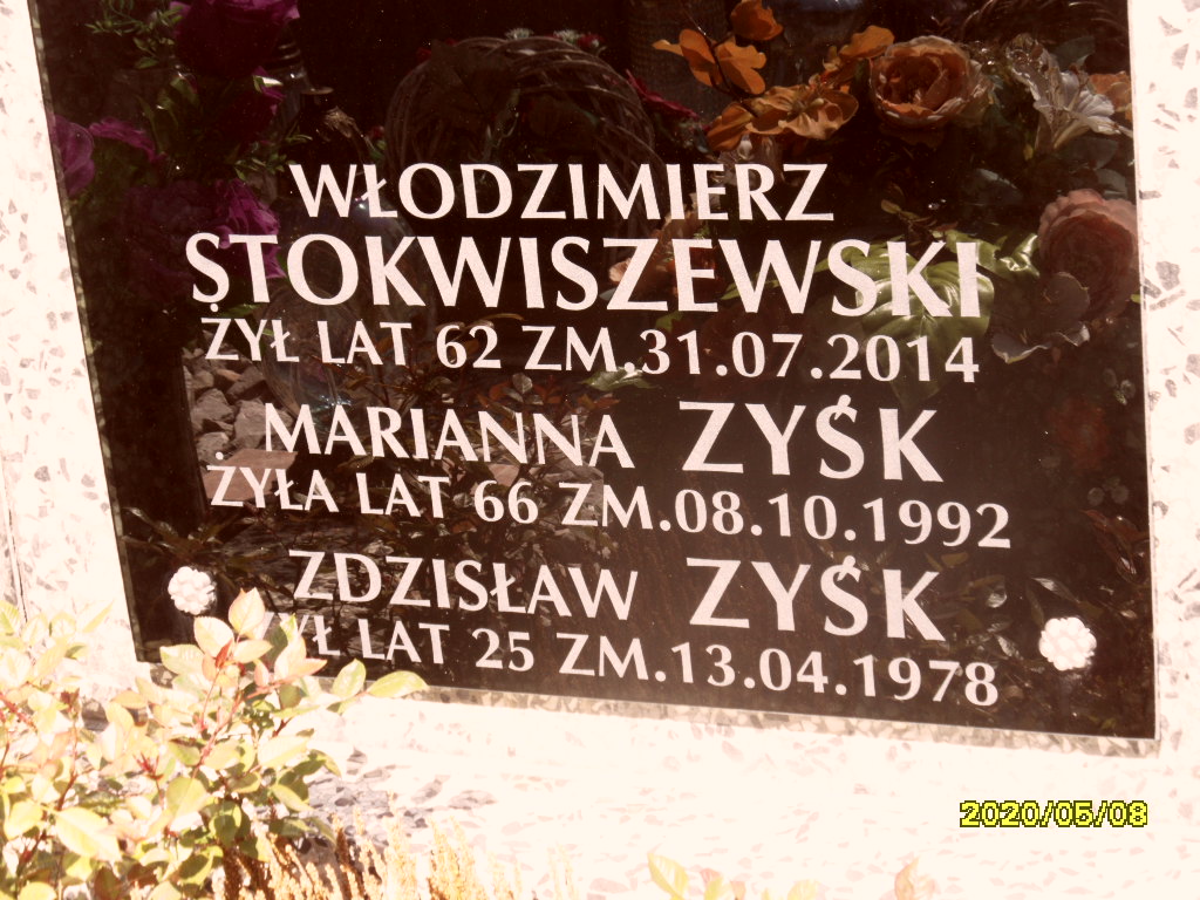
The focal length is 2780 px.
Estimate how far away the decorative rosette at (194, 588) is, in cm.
146.5
